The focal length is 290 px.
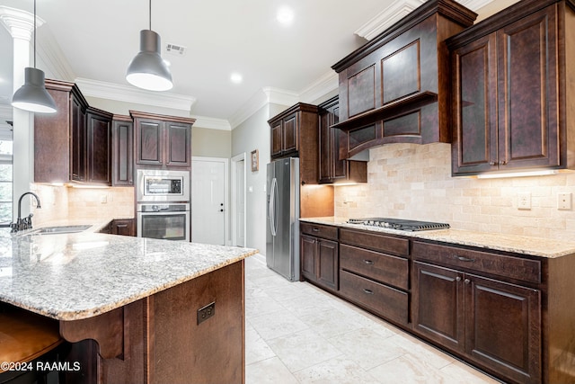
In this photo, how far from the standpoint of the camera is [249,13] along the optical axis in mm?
2797

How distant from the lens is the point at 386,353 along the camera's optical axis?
215 centimetres

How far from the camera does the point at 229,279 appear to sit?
1.39 metres

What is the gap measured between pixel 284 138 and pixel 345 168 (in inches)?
45.6

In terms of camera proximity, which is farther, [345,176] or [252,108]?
[252,108]

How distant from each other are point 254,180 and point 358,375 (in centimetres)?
384

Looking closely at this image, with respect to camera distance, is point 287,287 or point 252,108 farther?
point 252,108

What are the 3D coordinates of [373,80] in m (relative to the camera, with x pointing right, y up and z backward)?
(0.82, 1.07, -2.77)

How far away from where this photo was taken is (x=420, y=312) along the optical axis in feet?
7.50

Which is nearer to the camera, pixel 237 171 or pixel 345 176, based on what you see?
pixel 345 176

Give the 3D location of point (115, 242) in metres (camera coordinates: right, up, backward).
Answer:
(-1.08, -0.31, -1.80)

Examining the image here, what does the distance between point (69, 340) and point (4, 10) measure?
338 centimetres

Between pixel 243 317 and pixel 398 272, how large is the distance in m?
1.53

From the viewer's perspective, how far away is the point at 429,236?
87.0 inches

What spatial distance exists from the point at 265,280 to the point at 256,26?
3.11m

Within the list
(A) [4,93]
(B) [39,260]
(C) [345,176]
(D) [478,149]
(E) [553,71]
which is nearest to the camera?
(B) [39,260]

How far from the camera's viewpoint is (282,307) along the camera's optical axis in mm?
3047

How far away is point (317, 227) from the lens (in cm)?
359

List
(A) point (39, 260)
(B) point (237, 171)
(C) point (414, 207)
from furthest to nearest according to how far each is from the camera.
(B) point (237, 171) > (C) point (414, 207) > (A) point (39, 260)

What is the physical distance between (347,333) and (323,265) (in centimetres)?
106

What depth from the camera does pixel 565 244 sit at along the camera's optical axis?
1824 millimetres

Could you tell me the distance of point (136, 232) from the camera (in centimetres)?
434

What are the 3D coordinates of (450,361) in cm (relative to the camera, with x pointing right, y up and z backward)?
(116, -121, -205)
